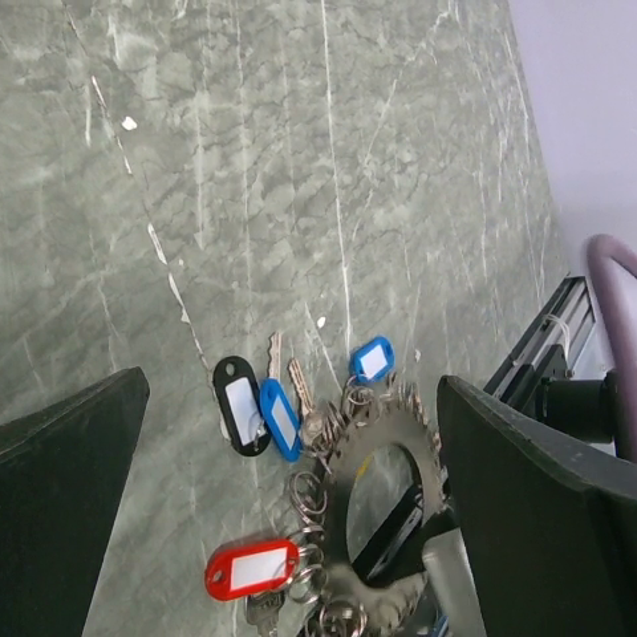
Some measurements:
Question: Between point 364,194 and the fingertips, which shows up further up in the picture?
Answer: In the picture, point 364,194 appears further up.

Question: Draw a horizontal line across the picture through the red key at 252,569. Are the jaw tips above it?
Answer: Yes.

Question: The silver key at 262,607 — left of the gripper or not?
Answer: Yes

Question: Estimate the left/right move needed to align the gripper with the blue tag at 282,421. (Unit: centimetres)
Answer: 0.8 cm to the left.

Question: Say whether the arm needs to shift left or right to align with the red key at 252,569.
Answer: Left for the red key at 252,569.

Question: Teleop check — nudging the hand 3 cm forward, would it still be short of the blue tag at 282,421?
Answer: Yes

